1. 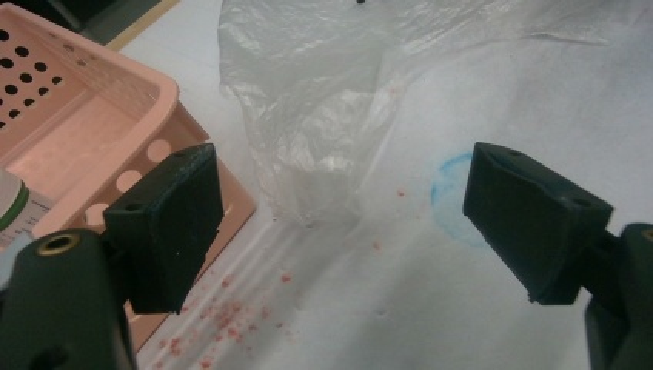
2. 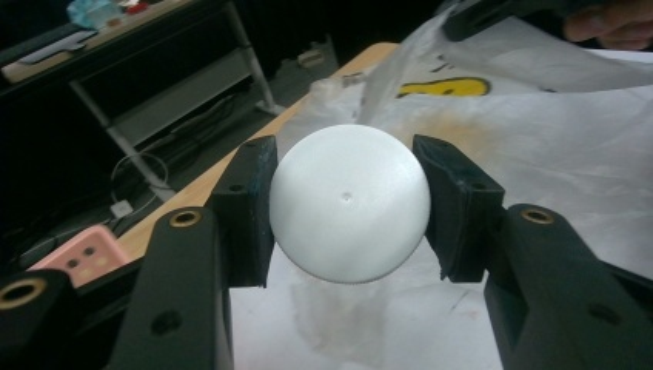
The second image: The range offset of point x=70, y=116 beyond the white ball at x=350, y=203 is 1234 mm.
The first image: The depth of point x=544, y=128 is 159 mm.
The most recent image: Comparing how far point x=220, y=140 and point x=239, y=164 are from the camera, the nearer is point x=239, y=164.
